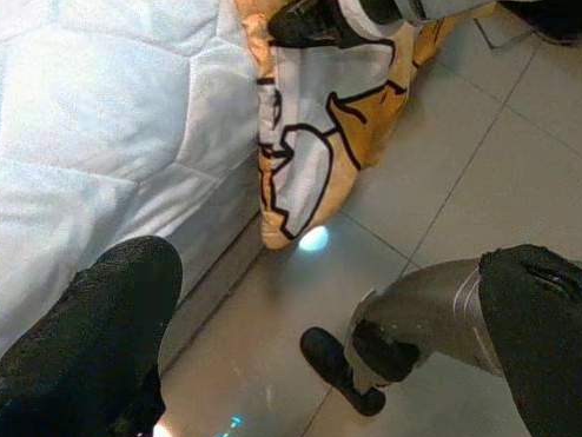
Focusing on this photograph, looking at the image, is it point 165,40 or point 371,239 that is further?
point 371,239

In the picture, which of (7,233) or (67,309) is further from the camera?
(7,233)

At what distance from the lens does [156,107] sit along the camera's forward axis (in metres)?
0.35

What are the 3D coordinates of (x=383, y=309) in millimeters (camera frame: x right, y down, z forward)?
(102, 101, 531)

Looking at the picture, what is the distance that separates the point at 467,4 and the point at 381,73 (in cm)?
21.0

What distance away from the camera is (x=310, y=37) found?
1.217 feet

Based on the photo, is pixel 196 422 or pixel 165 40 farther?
pixel 196 422

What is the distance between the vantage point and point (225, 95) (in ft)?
1.28

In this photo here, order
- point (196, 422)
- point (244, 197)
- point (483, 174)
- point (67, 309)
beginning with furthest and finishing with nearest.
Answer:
point (483, 174), point (196, 422), point (244, 197), point (67, 309)

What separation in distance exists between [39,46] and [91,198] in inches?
4.37

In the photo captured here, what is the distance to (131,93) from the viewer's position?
13.43 inches

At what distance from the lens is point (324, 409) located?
0.84 metres

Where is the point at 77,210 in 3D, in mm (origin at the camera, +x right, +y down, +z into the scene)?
(-140, -5, 312)

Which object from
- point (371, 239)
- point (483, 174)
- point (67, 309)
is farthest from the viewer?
point (483, 174)

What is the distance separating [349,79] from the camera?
18.41 inches

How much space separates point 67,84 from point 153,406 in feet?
0.98

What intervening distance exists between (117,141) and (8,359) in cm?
28.9

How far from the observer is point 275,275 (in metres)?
0.92

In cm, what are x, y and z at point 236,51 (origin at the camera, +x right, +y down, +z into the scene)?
(-4.5, -13.7, 39.5)

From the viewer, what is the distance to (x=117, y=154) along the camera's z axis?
0.33 m

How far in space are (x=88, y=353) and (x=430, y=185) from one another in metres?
1.06

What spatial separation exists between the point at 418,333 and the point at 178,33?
34.9 cm

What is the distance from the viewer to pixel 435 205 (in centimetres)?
105.2
